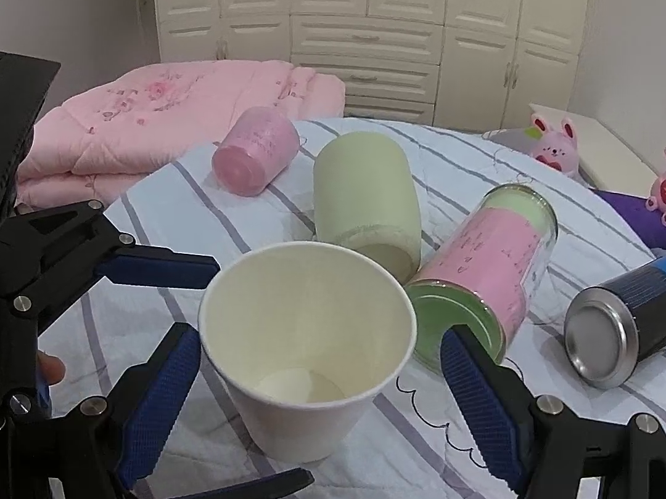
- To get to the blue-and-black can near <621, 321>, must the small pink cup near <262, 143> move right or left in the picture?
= right
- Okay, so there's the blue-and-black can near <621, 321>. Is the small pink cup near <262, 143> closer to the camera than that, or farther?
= farther
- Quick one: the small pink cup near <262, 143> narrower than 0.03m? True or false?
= false
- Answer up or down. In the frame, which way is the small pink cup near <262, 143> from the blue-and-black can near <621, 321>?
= up
